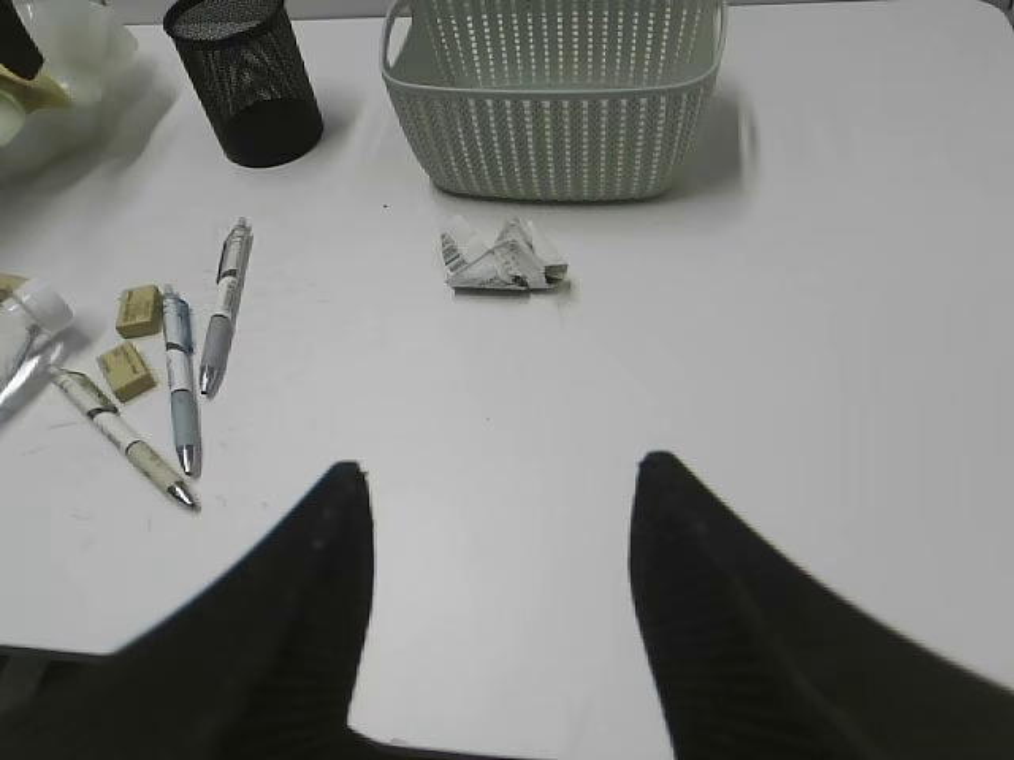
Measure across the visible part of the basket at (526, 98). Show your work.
Physical size: about 18.6 cm
Edges: (392, 100), (709, 100)
Size in pixels = 709 - 392 = 317 px
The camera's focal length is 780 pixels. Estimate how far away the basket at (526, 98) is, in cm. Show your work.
Distance = focal length * physical size / size in pixels = 780 * 18.6 / 317 = 45.8 cm
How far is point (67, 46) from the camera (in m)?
0.67
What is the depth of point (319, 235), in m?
0.52
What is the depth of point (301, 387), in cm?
43.6
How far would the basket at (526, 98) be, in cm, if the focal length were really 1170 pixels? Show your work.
Distance = focal length * physical size / size in pixels = 1170 * 18.6 / 317 = 68.6 cm
